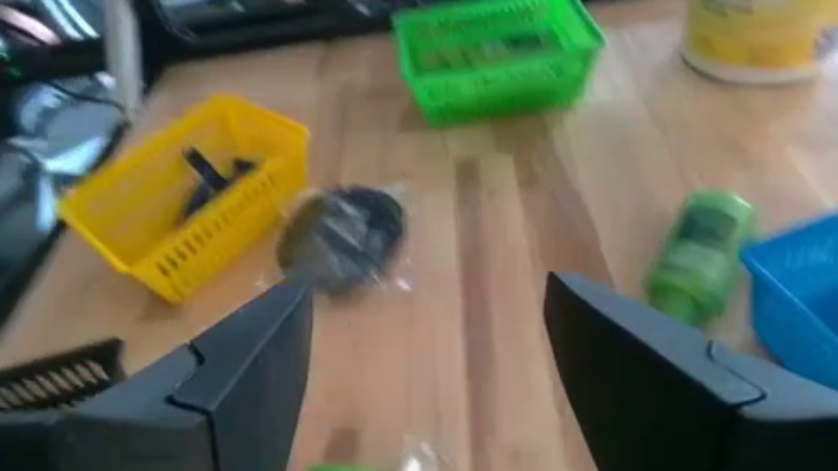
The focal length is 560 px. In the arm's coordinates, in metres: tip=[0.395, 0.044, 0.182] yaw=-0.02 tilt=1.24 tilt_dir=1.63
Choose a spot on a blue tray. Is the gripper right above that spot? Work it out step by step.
Blue tray: at (837, 272)
Spot straight below the gripper: below the picture
Error right in the picture ≈ 0.188 m
Error up in the picture ≈ 0.117 m
Picture right, in the arm's axes = (cos(yaw), sin(yaw)) = (cos(-0.02), sin(-0.02)) = (1.000, -0.020)
Picture up, in the arm's axes = (-sin(yaw), cos(yaw)) = (0.020, 1.000)
Move = error right × picture right + error up × picture up = 0.188 × (1.000, -0.020) + 0.117 × (0.020, 1.000) = (0.190, 0.113) m
Target = tip + move = (0.395, 0.044) + (0.190, 0.113) = (0.585, 0.157) m
Length of the move = √(0.190² + 0.113²) = 0.221 m
Lined up (within 0.02 m)? 0.221 ≥ 0.02, so no
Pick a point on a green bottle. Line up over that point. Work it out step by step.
Green bottle: at (695, 272)
Spot straight below the gripper: below the picture
Error right in the picture ≈ 0.122 m
Error up in the picture ≈ 0.123 m
Picture right, in the arm's axes = (cos(yaw), sin(yaw)) = (cos(-0.02), sin(-0.02)) = (1.000, -0.020)
Picture up, in the arm's axes = (-sin(yaw), cos(yaw)) = (0.020, 1.000)
Move = error right × picture right + error up × picture up = 0.122 × (1.000, -0.020) + 0.123 × (0.020, 1.000) = (0.124, 0.121) m
Target = tip + move = (0.395, 0.044) + (0.124, 0.121) = (0.519, 0.165) m
Length of the move = √(0.124² + 0.121²) = 0.173 m
Lined up to begin with (within 0.02 m)? 0.173 ≥ 0.02, so no
